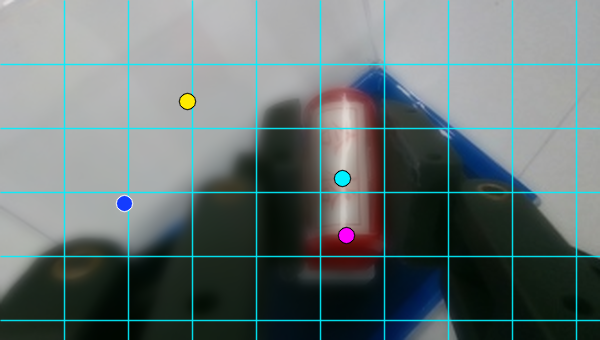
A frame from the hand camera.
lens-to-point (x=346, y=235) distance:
9.8 centimeters
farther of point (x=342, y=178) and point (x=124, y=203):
point (x=124, y=203)
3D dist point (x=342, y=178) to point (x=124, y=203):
10.8 centimeters
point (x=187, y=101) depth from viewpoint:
18.5 centimeters
